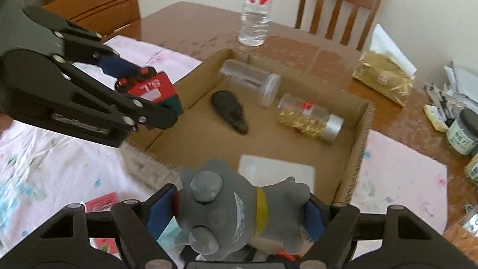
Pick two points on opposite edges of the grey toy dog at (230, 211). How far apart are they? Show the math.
Actual size ≈ 5.8 cm
Edge pixels: (178, 207), (303, 217)
Apparent size = √((303 − 178)² + (217 − 207)²) = 125 px
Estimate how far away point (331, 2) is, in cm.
107.5
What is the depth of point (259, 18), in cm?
52.3
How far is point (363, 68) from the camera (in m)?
0.490
